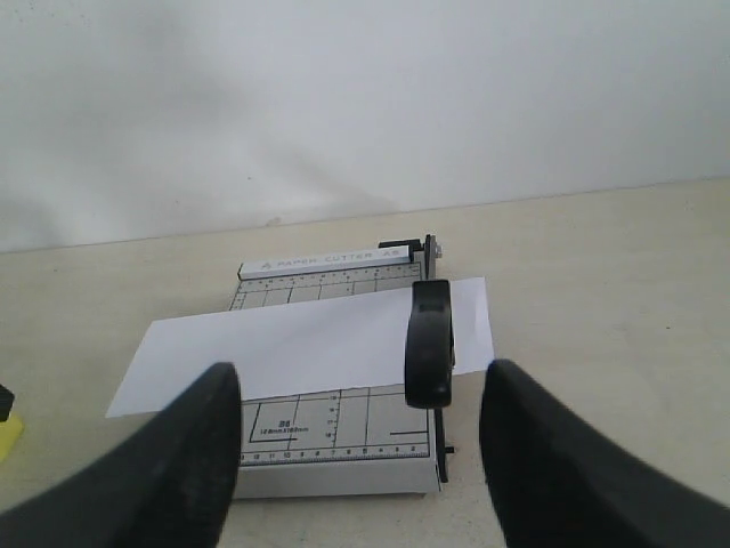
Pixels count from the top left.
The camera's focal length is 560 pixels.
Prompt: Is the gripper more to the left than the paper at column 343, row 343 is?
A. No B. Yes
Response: A.

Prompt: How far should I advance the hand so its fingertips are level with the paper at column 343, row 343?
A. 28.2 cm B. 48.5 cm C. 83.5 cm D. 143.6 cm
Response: A.

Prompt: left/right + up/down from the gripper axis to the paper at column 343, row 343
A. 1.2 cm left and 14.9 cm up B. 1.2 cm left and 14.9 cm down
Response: B.

